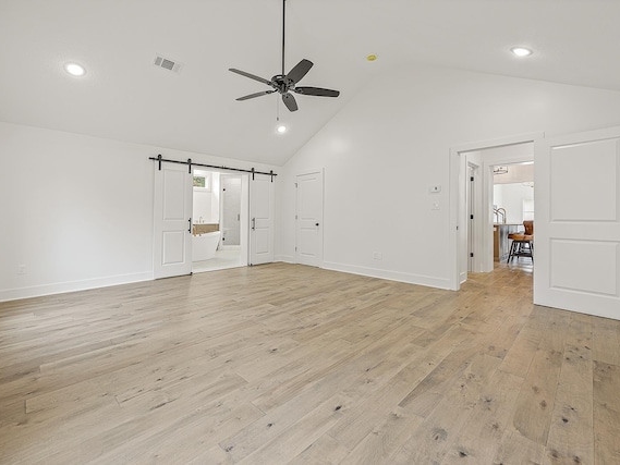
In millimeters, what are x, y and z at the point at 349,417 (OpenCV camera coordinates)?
(220, 1029, 1634)

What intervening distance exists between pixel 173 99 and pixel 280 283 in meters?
3.34

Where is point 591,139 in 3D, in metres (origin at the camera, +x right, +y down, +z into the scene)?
(3.16, -1.04, 3.22)

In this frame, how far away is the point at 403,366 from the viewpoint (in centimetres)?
219

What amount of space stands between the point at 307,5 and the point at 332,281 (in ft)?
12.8

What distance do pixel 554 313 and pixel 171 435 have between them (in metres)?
4.01

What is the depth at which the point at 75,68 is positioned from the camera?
3675 mm

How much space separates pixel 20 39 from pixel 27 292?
3.21 meters

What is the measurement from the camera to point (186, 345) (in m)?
2.61

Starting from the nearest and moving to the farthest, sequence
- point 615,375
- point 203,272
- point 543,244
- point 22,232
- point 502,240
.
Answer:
point 615,375, point 543,244, point 22,232, point 203,272, point 502,240

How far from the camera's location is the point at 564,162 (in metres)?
3.41

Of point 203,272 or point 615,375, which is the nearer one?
point 615,375

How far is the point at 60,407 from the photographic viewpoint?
5.86 feet

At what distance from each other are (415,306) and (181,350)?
2.66 metres

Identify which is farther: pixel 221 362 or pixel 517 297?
pixel 517 297

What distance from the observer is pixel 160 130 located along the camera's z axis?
5.15m

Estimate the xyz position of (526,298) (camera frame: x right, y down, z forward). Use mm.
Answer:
(2957, 908, 3933)

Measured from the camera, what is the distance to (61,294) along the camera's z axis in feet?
14.6

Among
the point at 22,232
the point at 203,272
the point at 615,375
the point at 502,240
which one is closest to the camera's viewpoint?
the point at 615,375

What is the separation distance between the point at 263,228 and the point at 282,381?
548 centimetres

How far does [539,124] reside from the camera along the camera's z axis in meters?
3.67

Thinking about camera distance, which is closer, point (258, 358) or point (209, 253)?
point (258, 358)

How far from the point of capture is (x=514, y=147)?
543 centimetres
